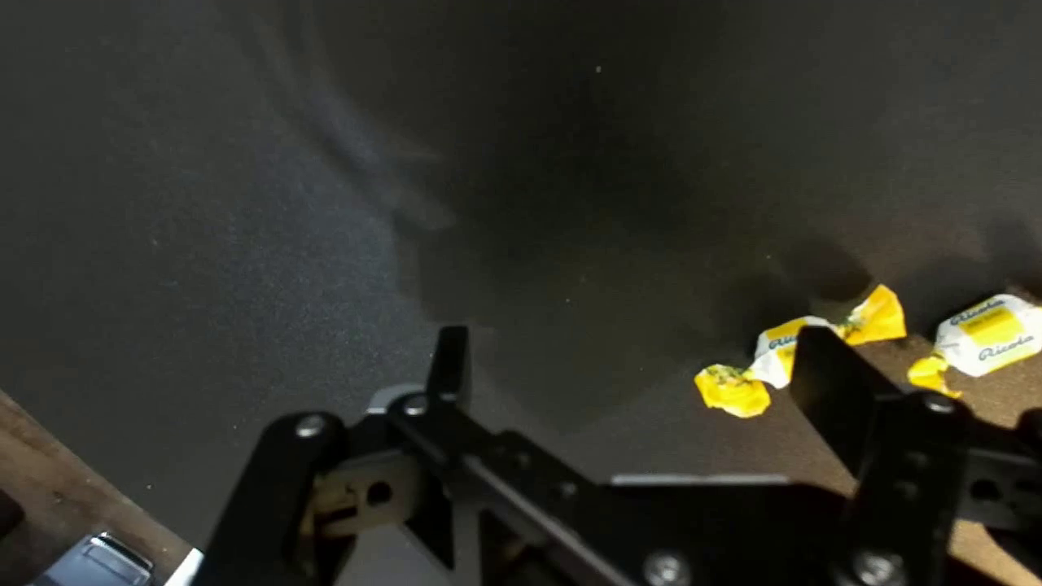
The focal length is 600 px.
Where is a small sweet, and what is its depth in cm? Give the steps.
Location: (989, 336)
Edge pixels: (958, 313), (990, 371)
Span in the image = sqrt((990 - 958)^2 + (371 - 313)^2) = 66 px
Real span ≈ 1.8 cm
Depth = focal length * real span / span in the image = 600 * 1.8 / 66 = 16.4 cm
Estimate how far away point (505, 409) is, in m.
0.21
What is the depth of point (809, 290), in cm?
18.4
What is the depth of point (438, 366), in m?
0.13
